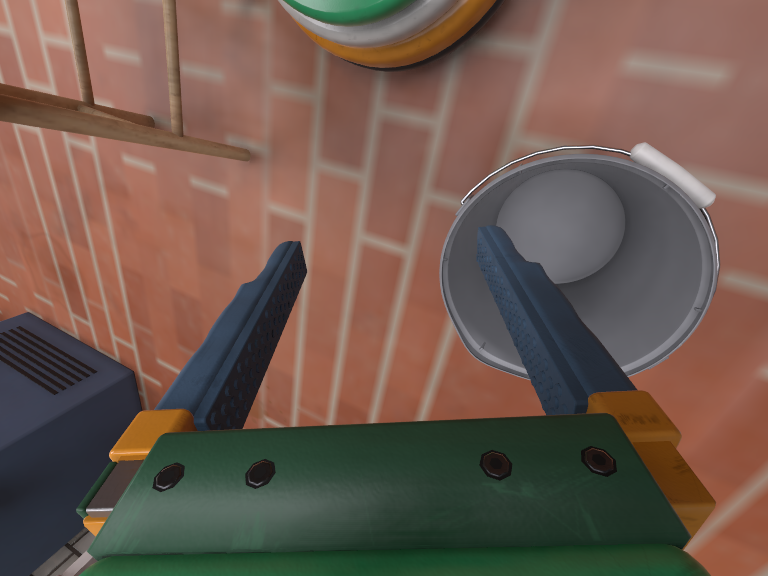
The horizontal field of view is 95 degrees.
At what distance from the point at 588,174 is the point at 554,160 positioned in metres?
0.27

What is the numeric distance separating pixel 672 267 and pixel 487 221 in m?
0.25

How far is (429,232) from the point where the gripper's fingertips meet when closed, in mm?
570

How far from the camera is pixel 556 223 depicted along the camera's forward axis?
61.9 cm

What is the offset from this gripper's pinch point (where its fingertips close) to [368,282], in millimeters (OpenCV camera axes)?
(-39, 5, 661)

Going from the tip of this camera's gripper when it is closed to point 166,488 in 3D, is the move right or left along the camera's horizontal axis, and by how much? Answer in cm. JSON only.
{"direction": "left", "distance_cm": 3.7}

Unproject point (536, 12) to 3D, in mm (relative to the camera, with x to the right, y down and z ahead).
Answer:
(225, -407, 525)

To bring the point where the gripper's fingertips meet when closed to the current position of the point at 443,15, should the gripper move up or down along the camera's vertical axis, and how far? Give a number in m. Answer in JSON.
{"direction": "up", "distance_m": 0.349}

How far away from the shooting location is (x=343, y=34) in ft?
1.62

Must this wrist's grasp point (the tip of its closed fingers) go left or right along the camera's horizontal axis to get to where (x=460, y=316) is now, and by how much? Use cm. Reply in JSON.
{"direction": "right", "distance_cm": 10.3}

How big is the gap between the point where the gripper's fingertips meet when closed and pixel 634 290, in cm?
48.0

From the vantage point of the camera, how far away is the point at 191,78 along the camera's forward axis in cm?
80.9

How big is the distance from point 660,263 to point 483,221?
0.770 ft

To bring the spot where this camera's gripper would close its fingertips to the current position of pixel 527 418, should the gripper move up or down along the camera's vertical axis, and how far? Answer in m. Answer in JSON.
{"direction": "down", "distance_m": 0.040}

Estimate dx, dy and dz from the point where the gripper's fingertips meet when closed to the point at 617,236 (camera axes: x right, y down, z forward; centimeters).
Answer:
(38.5, -6.8, 42.2)

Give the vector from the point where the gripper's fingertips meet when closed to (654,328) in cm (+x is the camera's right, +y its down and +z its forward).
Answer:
(31.9, 6.6, 25.5)

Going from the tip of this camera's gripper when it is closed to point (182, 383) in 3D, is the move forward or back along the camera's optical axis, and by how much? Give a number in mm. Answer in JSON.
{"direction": "back", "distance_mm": 77}

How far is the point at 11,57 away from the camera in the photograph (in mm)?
1026

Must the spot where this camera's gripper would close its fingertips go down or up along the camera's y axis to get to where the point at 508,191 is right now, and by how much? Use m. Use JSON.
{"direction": "up", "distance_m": 0.139}

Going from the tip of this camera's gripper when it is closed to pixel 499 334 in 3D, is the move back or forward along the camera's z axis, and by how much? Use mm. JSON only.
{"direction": "forward", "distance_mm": 353}
